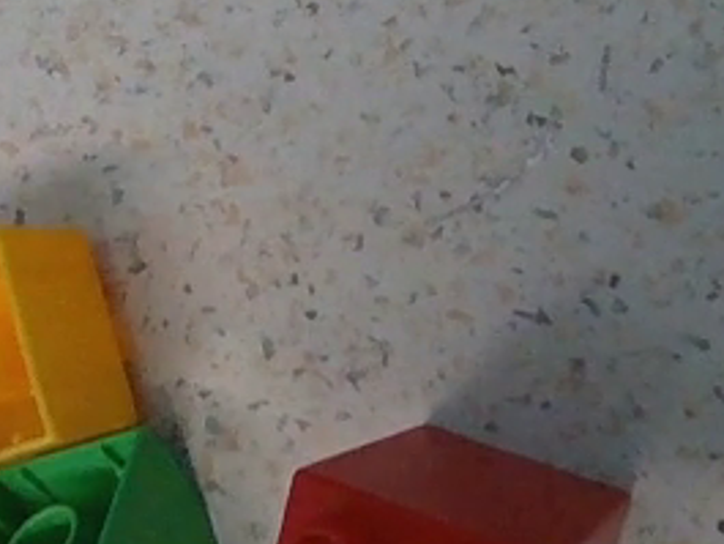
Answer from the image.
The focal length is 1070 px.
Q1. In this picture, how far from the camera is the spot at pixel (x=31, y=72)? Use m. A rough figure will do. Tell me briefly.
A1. Seen from the camera, the spot at pixel (x=31, y=72) lies at a depth of 0.18 m.

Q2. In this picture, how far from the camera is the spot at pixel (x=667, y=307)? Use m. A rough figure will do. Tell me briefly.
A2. Seen from the camera, the spot at pixel (x=667, y=307) lies at a depth of 0.14 m.

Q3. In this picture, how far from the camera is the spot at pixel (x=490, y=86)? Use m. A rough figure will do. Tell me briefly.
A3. Seen from the camera, the spot at pixel (x=490, y=86) lies at a depth of 0.15 m.

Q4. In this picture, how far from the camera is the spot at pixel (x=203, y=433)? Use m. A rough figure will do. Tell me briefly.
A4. Seen from the camera, the spot at pixel (x=203, y=433) lies at a depth of 0.17 m.

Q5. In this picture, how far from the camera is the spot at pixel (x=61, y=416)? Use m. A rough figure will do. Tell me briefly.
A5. Seen from the camera, the spot at pixel (x=61, y=416) lies at a depth of 0.15 m.

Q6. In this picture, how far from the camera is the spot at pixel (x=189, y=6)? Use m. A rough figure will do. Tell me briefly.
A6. Seen from the camera, the spot at pixel (x=189, y=6) lies at a depth of 0.17 m.

